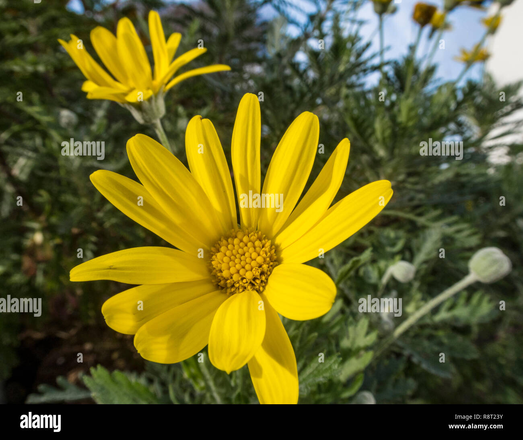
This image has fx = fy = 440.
camera depth of the yellow petal near column 143, row 267 = 9.0 cm.
camera range to the spot at pixel column 209, row 173 = 10.1 cm.
the green stem near column 425, row 311 z distance from camera = 11.8 cm.
the spot at pixel column 197, row 140 camera range = 9.7 cm.
the yellow petal near column 143, row 267–the green stem near column 425, row 311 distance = 7.6 cm.
depth of the spot at pixel column 229, row 206 = 10.9 cm.
range to the spot at pixel column 130, row 57 = 12.7 cm.
